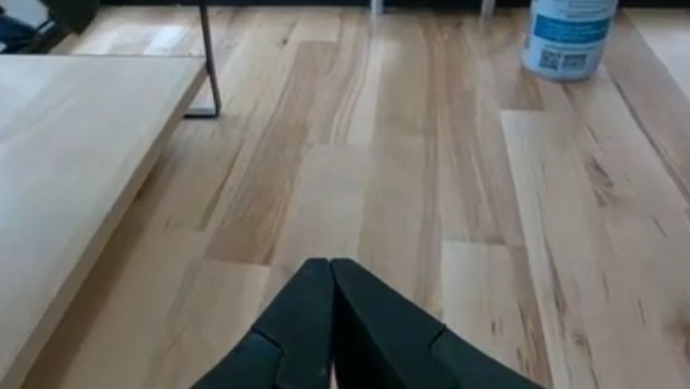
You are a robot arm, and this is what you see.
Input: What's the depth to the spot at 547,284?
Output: ~29cm.
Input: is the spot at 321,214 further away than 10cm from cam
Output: Yes.
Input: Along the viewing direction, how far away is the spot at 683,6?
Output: ~57cm.
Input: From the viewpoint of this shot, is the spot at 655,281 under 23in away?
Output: Yes.
